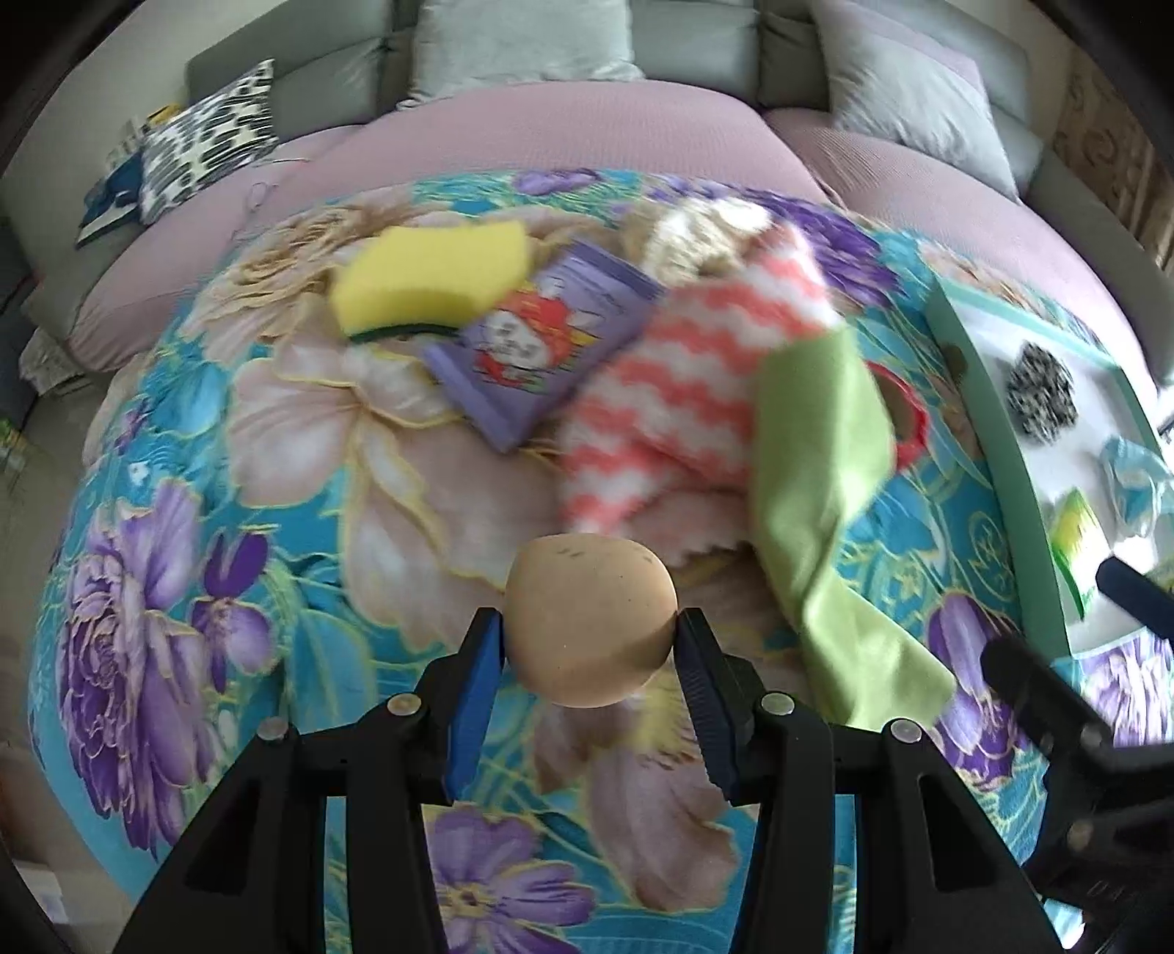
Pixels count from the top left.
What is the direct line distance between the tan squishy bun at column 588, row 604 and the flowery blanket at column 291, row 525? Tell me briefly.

About 140 millimeters apart.

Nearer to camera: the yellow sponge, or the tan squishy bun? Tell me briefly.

the tan squishy bun

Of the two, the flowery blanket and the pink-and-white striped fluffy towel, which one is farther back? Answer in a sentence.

The flowery blanket is the farther one.

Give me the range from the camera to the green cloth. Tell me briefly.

Estimated at 108 millimeters.

